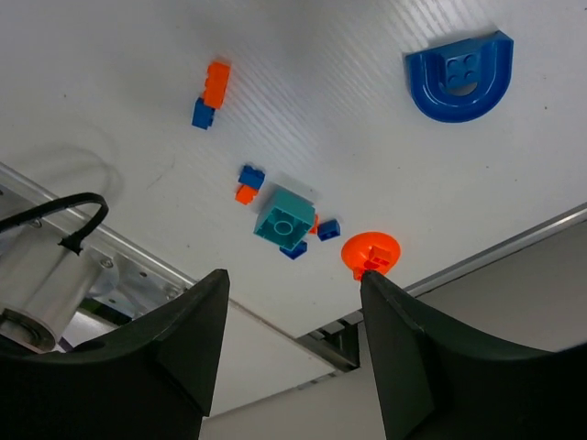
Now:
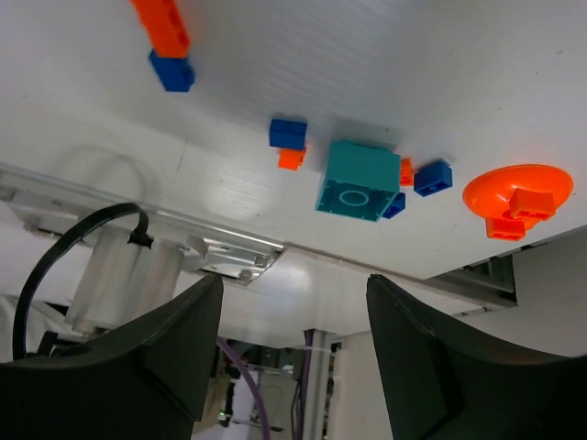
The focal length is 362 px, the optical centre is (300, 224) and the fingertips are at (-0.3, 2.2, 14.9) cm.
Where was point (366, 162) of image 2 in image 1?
[297, 205]
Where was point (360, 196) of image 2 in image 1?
[288, 226]
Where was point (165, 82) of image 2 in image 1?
[194, 119]
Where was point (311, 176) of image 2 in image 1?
[250, 215]
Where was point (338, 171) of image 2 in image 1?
[281, 204]
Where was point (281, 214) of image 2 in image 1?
[208, 249]
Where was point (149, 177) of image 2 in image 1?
[114, 189]
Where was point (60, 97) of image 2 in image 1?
[95, 105]
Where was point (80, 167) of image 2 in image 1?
[53, 165]
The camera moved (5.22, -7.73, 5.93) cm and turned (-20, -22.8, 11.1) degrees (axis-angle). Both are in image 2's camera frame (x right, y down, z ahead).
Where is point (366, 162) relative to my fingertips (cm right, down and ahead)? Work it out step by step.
Match in image 1: (297, 205)
Lens distortion: small
Without the rotation = (297, 205) rotated by (20, 22.8, -11.1) degrees = (438, 47)
Disparity in y = 47 - 162 = -115 px
Pixels from centre = 47 - 224 = -177 px
Depth = (focal length * move down - pixels from centre * move ahead) / disparity = (362 * (-7.73) - (-177) * 5.93) / (-115) = (-2798.26 - (-1049.61)) / (-115) = -1748.65 / (-115) = 15.2 cm
Right of the camera = (x - centre x) * depth / focal length = (366 - 300) * 15.2 / 362 = 2.8 cm
Down from the camera = (y - centre y) * depth / focal length = (162 - 224) * 15.2 / 362 = -2.6 cm
Offset = (right, down, depth) - fingertips = (2.8, -2.6, 15.2) - (-0.3, 2.2, 14.9) = (3.1, -4.8, 0.3) cm
Between the fingers? no
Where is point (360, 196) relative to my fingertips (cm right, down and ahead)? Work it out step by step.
Match in image 1: (288, 226)
Lens distortion: small
Without the rotation = (288, 226) rotated by (20, 22.8, -11.1) degrees = (430, 76)
Disparity in y = 76 - 196 = -120 px
Pixels from centre = 76 - 224 = -148 px
Depth = (focal length * move down - pixels from centre * move ahead) / disparity = (362 * (-7.73) - (-148) * 5.93) / (-120) = (-2798.26 - (-877.64)) / (-120) = -1920.62 / (-120) = 16.0 cm
Right of the camera = (x - centre x) * depth / focal length = (360 - 300) * 16.0 / 362 = 2.7 cm
Down from the camera = (y - centre y) * depth / focal length = (196 - 224) * 16.0 / 362 = -1.2 cm
Offset = (right, down, depth) - fingertips = (2.7, -1.2, 16.0) - (-0.3, 2.2, 14.9) = (3.0, -3.4, 1.1) cm
Between the fingers? no
